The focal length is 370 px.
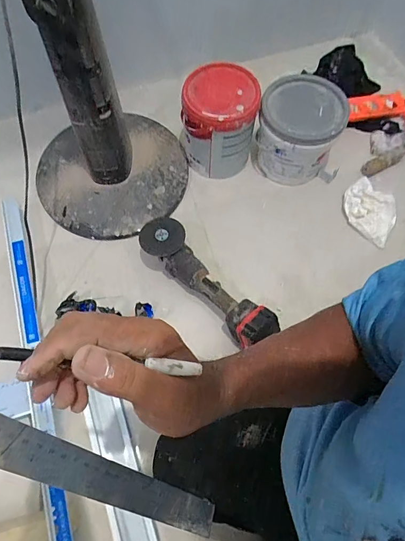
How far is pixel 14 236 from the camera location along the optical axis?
2.892 feet

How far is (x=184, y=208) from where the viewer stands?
3.146ft

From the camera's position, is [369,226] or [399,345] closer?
[399,345]

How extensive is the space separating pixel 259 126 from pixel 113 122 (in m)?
0.334

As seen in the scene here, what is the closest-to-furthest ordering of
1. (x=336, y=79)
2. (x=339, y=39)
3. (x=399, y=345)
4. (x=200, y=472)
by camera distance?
(x=399, y=345) → (x=200, y=472) → (x=336, y=79) → (x=339, y=39)

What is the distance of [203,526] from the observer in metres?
0.329

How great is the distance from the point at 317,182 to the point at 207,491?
30.53 inches

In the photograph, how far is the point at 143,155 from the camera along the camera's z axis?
3.239 feet

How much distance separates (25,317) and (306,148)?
28.17 inches

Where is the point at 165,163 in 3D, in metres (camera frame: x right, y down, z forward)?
(-0.097, -0.273, 0.995)

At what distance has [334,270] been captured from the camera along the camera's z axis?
94.5cm

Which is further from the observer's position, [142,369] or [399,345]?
[399,345]

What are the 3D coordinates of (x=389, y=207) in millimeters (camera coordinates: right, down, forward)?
(469, -155, 959)

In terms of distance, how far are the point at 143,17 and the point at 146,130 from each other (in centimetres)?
26.7

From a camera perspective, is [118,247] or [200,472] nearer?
[200,472]

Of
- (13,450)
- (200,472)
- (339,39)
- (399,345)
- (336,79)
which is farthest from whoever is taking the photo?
(339,39)

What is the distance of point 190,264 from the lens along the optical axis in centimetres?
83.1

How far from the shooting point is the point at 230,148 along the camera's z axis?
91.7cm

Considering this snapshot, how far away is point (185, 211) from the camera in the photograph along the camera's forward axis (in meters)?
0.950

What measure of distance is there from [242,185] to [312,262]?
264 mm

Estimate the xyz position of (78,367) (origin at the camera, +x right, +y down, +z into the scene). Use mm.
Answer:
(-72, 56, 213)

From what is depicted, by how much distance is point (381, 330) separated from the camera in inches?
12.77

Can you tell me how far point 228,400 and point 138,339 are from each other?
103 millimetres
